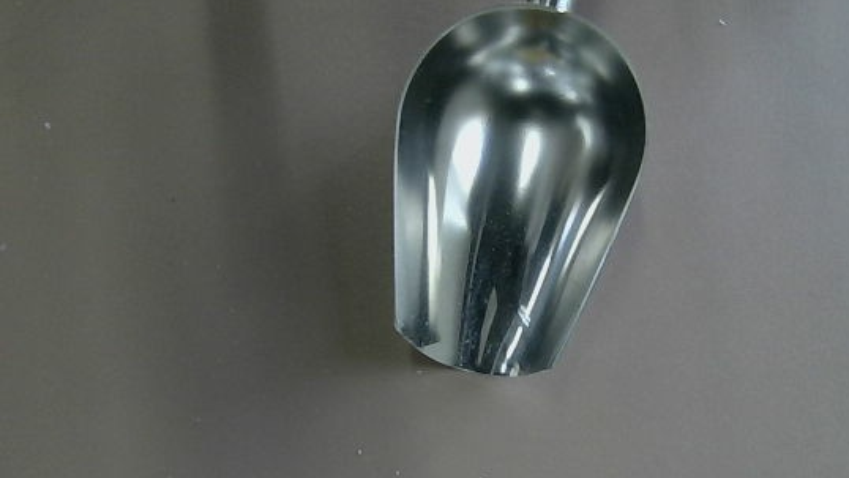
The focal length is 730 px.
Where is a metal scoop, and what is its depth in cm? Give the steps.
Location: (521, 133)
Opposite edges: (519, 5), (519, 373)
Apparent size = 373 - 5 = 368 px
Actual size ≈ 14.3 cm
Depth = focal length * actual size / apparent size = 730 * 14.3 / 368 = 28.4 cm
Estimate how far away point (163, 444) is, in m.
0.320
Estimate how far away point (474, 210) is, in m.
0.295
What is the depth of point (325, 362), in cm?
32.0
